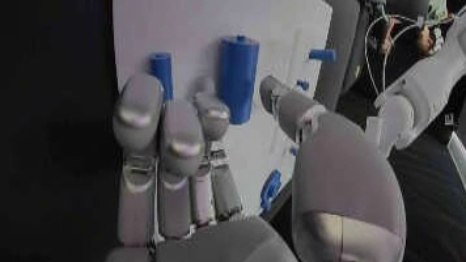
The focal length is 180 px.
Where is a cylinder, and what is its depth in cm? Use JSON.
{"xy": [237, 54], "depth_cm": 13.8}
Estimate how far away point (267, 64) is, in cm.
21.0
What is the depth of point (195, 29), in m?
0.127
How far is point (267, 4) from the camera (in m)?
0.176
